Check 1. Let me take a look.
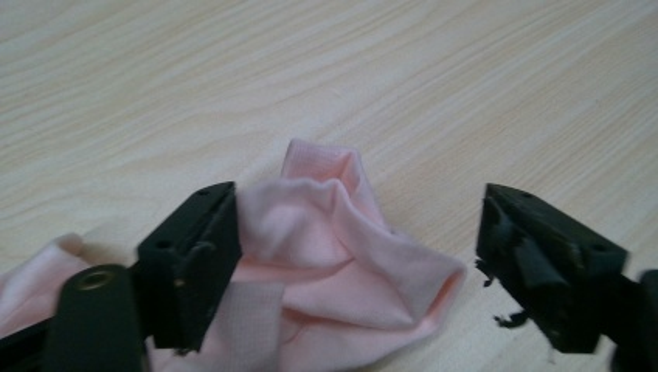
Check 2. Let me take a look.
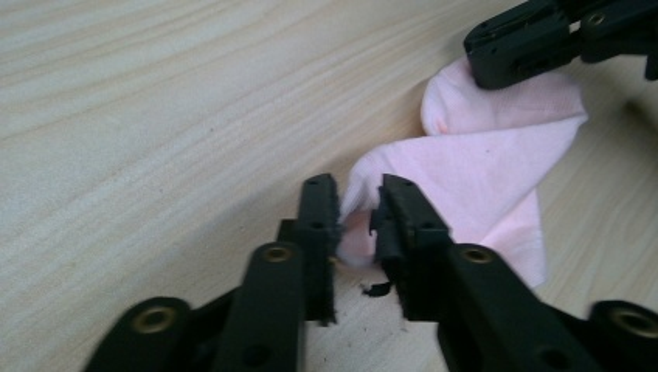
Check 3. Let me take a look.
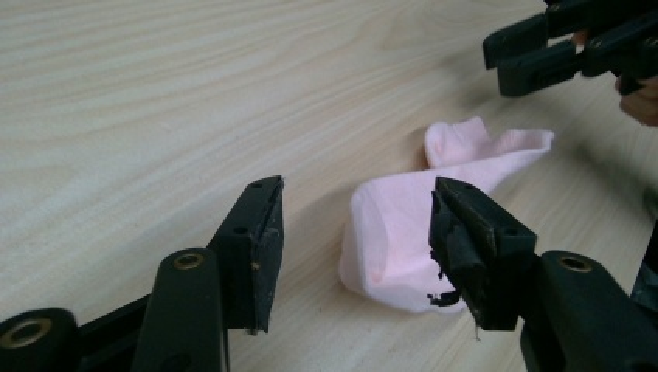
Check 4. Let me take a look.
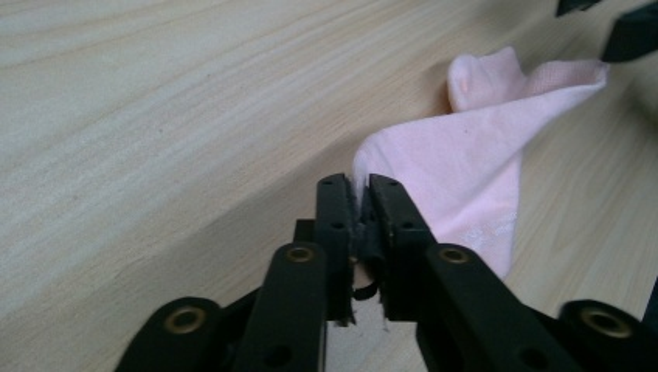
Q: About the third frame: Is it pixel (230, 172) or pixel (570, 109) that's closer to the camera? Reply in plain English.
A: pixel (230, 172)
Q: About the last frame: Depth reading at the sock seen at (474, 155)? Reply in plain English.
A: Its depth is about 5.6 inches.
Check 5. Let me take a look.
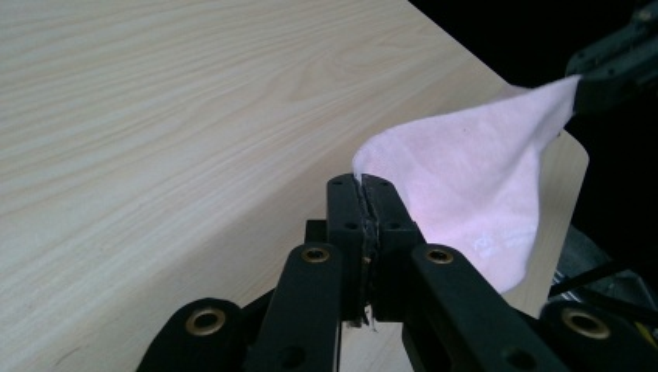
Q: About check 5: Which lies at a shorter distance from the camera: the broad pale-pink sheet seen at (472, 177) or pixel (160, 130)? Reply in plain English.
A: It looks like the broad pale-pink sheet seen at (472, 177) is nearer.
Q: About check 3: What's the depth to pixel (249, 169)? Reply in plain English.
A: The depth is 6.4 inches.
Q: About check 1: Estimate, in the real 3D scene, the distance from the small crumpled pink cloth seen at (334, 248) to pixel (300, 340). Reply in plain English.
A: My estimate is 1.3 inches.
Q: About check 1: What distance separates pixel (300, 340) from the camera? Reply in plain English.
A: Looks like 4.4 inches.
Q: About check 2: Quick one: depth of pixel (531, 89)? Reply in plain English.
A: 6.5 inches.
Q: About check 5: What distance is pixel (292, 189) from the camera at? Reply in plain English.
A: 8.6 inches or so.
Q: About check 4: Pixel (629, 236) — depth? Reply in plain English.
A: Pixel (629, 236) sits about 7.9 inches away.
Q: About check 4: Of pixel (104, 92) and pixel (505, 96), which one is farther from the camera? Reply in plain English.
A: Pixel (505, 96).
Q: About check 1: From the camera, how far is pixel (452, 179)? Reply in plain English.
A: It's 6.3 inches away.
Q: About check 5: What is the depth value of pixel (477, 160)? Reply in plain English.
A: That's 5.2 inches.
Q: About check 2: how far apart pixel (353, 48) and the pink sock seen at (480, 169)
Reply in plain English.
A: 3.2 inches or so.
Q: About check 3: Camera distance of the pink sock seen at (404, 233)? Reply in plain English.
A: Depth: 6.8 inches.
